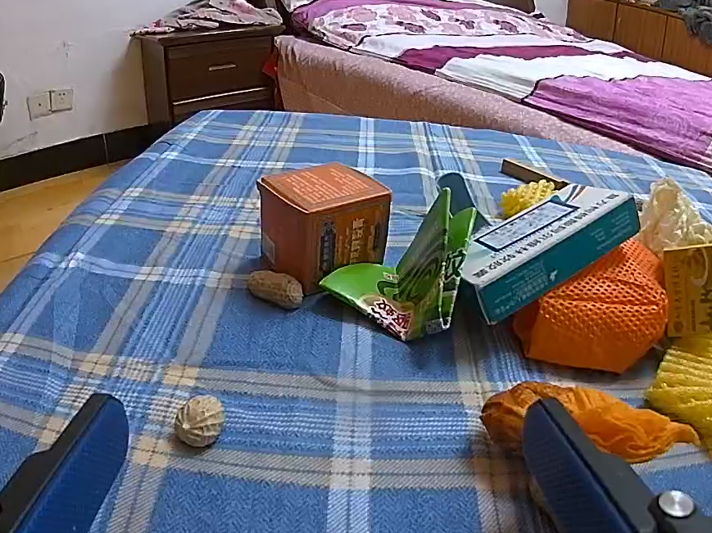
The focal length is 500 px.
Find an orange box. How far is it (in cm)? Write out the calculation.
Location: (323, 225)
Edges: (260, 229), (387, 229)
Apparent size = 387 − 260 = 127 px
Real size ≈ 6.1 cm
Distance from the camera = focal length × real size ÷ apparent size = 500 × 6.1 ÷ 127 = 24.0 cm
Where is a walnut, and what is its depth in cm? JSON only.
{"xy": [200, 422], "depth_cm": 15.8}
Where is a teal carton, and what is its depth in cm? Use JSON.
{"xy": [548, 250], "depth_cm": 19.5}
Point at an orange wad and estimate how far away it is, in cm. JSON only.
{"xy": [605, 422], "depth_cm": 14.4}
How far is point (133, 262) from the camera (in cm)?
25.3
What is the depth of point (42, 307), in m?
0.214
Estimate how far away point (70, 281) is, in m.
0.234
